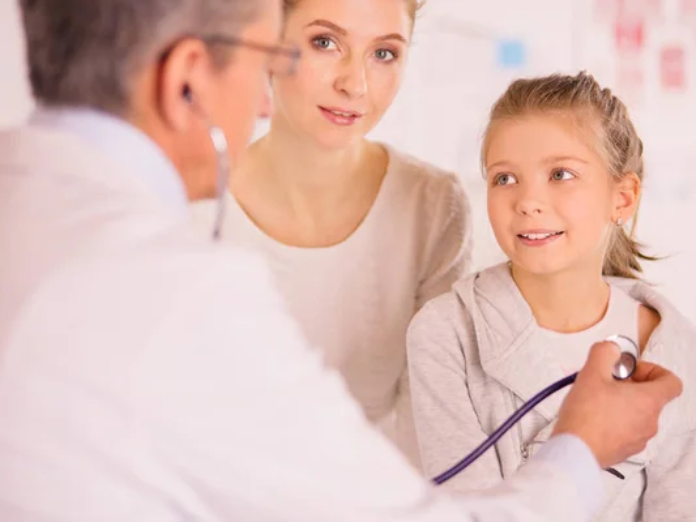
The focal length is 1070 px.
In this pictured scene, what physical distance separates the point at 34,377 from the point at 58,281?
0.23 feet

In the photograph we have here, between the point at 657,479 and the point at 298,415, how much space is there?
2.58ft

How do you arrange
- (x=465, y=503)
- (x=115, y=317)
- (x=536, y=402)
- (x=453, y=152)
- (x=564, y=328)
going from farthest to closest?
(x=453, y=152), (x=564, y=328), (x=536, y=402), (x=465, y=503), (x=115, y=317)

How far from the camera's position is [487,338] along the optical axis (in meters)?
1.45

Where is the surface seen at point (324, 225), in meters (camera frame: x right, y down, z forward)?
(-0.04, -0.05, 1.62)

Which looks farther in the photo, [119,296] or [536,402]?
[536,402]

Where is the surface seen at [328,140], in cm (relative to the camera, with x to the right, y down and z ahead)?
(-3, -17, 153)

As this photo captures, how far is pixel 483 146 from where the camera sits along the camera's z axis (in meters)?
1.51

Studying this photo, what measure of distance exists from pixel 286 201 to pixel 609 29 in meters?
1.07

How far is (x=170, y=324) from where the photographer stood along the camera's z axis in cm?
78

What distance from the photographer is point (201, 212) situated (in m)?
1.59

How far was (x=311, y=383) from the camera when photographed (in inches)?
32.9

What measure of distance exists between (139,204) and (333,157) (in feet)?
2.56

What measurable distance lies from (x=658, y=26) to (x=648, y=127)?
226 mm

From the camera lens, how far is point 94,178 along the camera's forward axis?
836 millimetres

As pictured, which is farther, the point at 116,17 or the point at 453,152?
the point at 453,152

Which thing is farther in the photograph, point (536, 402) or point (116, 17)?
point (536, 402)

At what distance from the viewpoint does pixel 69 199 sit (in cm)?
82

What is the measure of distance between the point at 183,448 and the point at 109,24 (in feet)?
1.13

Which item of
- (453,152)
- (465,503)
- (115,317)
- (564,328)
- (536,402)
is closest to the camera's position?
(115,317)

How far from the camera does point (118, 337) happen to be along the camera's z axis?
0.77 metres

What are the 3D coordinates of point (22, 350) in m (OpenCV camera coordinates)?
(-0.23, 0.06, 0.77)

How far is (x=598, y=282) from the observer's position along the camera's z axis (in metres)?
1.51
